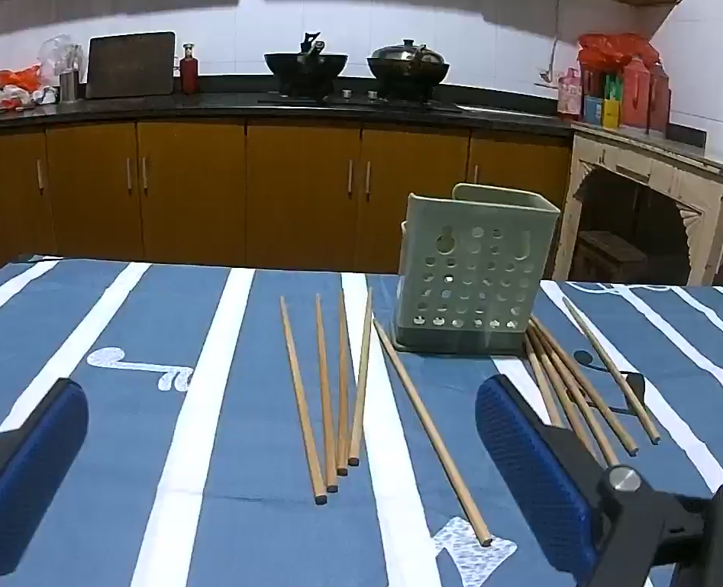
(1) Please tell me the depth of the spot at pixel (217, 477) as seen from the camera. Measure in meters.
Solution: 0.269m
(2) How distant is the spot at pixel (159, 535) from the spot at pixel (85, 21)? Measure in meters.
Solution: 2.304m
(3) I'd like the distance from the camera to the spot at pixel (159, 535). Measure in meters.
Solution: 0.220m
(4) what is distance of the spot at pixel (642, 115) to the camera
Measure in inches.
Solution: 68.4in
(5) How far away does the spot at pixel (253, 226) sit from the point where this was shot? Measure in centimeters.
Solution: 158.9cm
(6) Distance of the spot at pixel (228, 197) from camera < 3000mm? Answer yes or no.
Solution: yes
